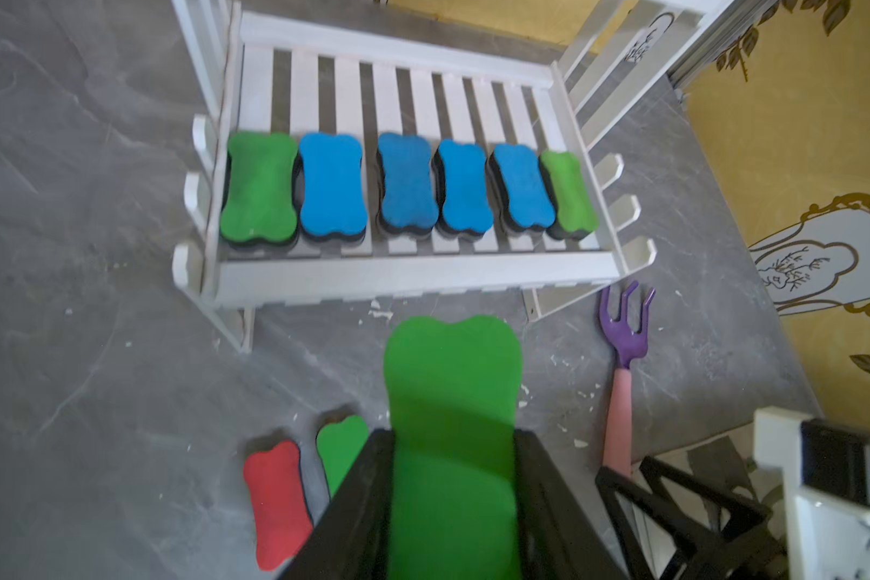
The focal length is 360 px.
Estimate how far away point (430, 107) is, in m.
0.305
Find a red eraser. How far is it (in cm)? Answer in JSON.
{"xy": [273, 468], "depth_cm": 26.7}
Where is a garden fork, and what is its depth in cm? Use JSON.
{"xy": [629, 342], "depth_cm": 42.6}
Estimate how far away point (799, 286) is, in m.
0.579
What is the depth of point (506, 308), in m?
0.405
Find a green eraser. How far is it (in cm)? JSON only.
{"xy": [561, 166], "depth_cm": 29.5}
